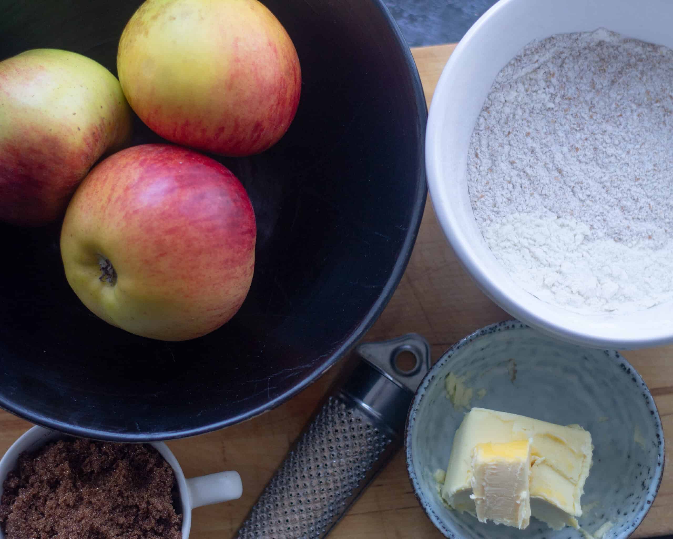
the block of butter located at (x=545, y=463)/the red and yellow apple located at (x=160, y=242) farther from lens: The block of butter.
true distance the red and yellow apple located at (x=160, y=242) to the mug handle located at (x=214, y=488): 12.8 cm.
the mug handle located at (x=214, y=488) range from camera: 42.6 cm.
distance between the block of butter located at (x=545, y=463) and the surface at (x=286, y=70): 20.8 cm.
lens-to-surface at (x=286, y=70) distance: 38.6 cm.
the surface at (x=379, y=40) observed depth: 39.2 cm.
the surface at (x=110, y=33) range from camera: 43.2 cm.
